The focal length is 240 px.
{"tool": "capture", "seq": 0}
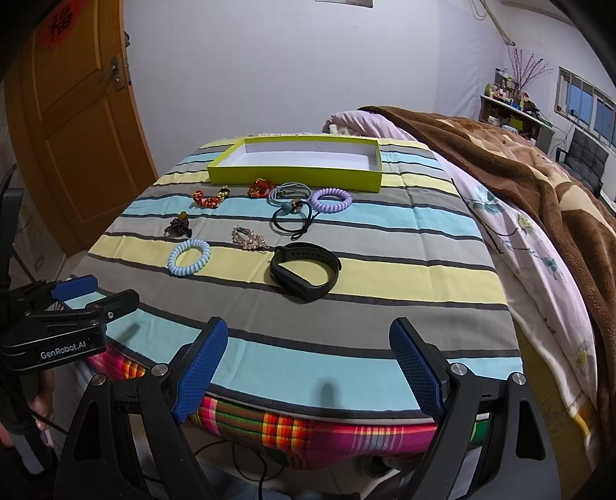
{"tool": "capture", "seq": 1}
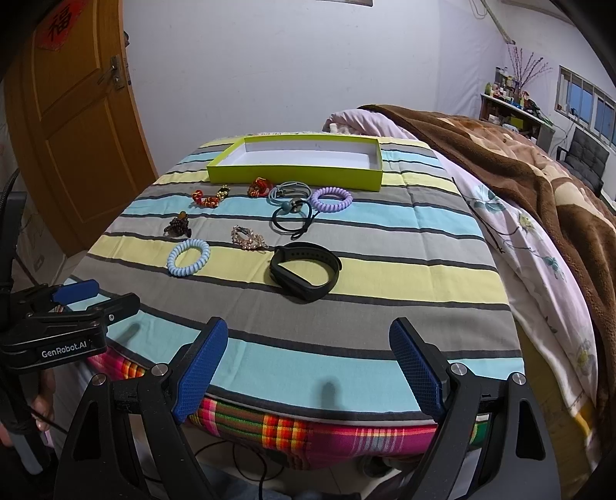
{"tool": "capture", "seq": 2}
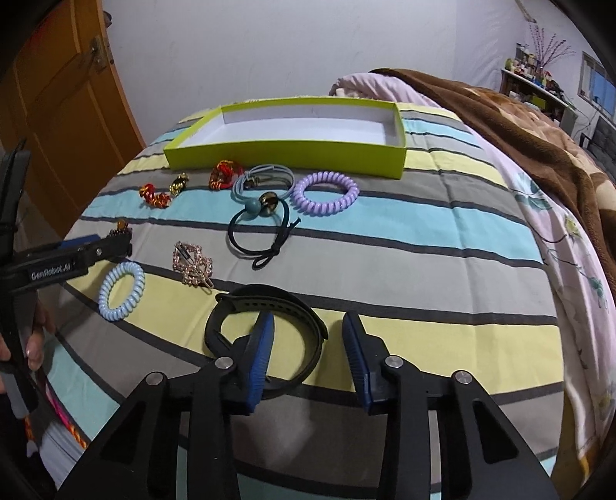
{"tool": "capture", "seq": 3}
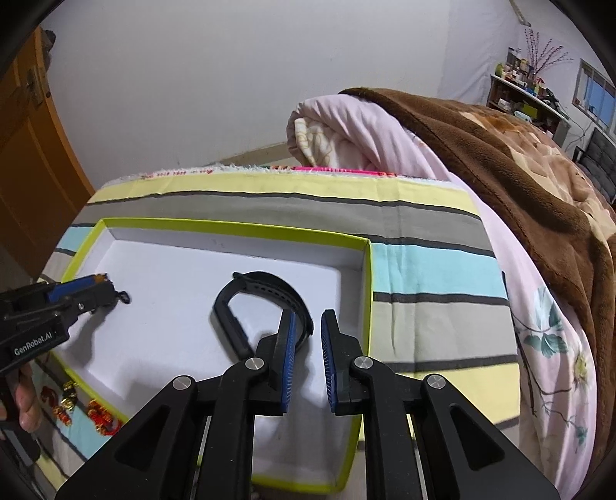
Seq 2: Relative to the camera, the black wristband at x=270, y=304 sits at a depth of 12.8cm.
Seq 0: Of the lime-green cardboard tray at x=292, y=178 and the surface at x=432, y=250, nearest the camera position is the surface at x=432, y=250.
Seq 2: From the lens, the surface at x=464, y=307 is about 12.0cm away.
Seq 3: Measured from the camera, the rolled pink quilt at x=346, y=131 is 39.2cm away.
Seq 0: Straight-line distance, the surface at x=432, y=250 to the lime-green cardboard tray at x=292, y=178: 21.3cm.
